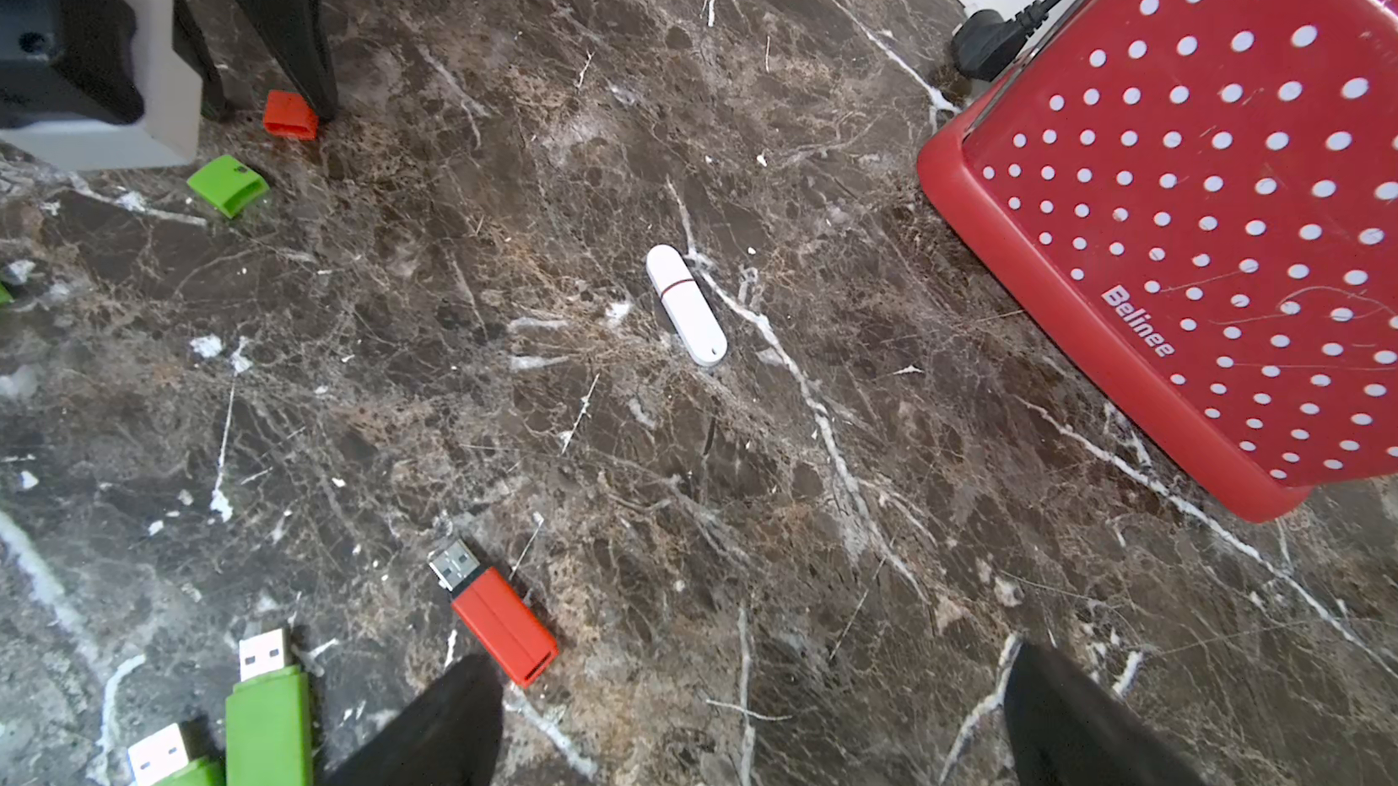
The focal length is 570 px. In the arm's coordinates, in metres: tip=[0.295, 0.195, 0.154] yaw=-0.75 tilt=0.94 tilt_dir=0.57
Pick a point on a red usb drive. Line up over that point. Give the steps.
Red usb drive: at (488, 605)
Going straight down, the gripper lands at: (644, 653)
Offset right in the picture ≈ -0.057 m
Offset up in the picture ≈ 0.015 m
Picture right, in the arm's axes = (cos(yaw), sin(yaw)) = (cos(-0.75), sin(-0.75)) = (0.732, -0.682)
Picture up, in the arm's axes = (-sin(yaw), cos(yaw)) = (0.682, 0.732)
Move = offset right × picture right + offset up × picture up = -0.057 × (0.732, -0.682) + 0.015 × (0.682, 0.732) = (-0.031, 0.050) m
Target = tip + move = (0.295, 0.195) + (-0.031, 0.050) = (0.264, 0.245) m
Distance to move = √((-0.031)² + 0.050²) = 0.059 m
Lined up before the move (within 0.02 m)? 0.059 ≥ 0.02, so no
